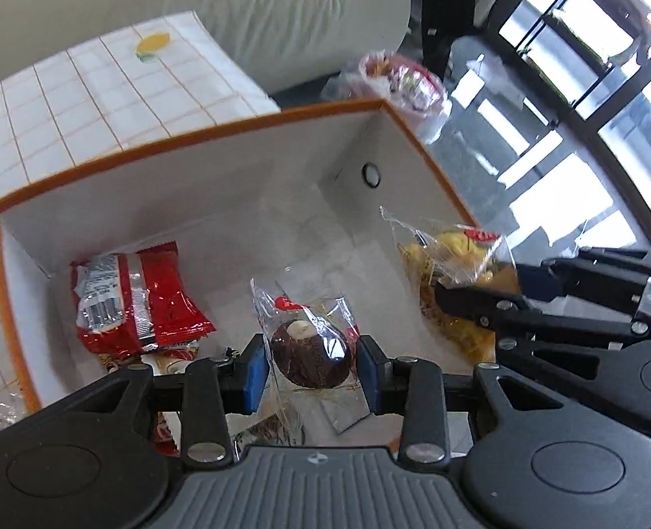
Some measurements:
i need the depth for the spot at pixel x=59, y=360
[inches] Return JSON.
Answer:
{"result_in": 7.5}
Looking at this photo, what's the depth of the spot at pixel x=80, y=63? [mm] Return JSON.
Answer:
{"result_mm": 332}
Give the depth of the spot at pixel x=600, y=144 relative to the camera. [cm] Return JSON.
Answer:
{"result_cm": 152.3}
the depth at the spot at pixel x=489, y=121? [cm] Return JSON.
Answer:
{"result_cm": 141.3}
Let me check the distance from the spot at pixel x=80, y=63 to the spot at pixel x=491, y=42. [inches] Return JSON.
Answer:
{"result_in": 78.9}
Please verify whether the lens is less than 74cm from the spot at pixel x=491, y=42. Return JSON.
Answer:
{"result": false}
